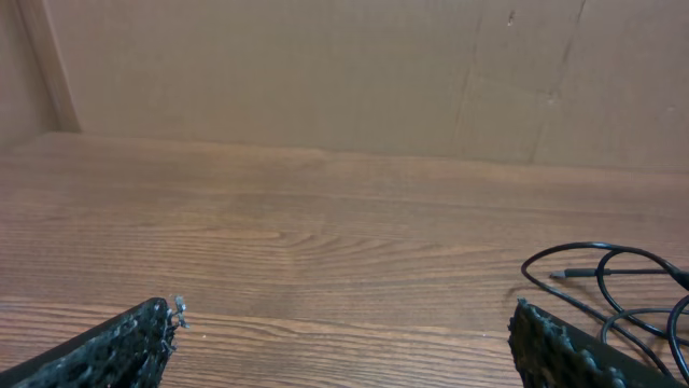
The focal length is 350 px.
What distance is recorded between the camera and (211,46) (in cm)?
55.3

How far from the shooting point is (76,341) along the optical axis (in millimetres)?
68

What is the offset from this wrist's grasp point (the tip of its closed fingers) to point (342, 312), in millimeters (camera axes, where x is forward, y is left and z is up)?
(214, 1, -70)

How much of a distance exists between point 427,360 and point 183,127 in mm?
554

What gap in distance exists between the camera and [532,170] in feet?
1.94

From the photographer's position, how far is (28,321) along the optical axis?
285 millimetres

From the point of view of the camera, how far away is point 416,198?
0.49 metres

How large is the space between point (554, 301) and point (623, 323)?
0.188 feet

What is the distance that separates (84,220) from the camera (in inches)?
16.05

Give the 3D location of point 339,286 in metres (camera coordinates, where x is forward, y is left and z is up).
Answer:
(0.337, 0.006, -0.088)

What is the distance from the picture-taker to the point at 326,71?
1.846 ft

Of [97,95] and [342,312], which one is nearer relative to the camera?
[342,312]

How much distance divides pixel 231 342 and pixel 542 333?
25.5cm

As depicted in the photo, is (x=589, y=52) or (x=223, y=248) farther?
(x=589, y=52)

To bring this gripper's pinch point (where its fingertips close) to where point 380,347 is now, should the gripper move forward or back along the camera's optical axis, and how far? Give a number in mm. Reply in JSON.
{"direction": "forward", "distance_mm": 186}

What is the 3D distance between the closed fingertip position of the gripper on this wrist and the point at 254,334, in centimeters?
21.9

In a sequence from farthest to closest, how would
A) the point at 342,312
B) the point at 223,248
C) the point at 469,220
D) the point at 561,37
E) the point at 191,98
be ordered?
the point at 191,98 > the point at 561,37 > the point at 469,220 > the point at 223,248 > the point at 342,312

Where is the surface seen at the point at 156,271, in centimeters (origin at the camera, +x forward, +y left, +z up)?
(34.2, 18.6, -7.5)

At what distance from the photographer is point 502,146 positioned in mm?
611

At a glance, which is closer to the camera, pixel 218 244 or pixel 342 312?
pixel 342 312

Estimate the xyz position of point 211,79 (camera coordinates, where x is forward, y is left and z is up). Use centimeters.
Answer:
(57.7, 22.2, 19.1)

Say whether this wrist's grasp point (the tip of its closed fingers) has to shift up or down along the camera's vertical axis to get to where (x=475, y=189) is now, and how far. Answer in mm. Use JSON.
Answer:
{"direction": "up", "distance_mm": 42}

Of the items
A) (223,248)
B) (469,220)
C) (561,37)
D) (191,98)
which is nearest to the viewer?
(223,248)

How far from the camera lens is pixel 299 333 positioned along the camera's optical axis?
28.8 centimetres

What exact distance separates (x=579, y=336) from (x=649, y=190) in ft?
2.12

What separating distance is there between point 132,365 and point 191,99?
59.3cm

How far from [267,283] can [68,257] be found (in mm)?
209
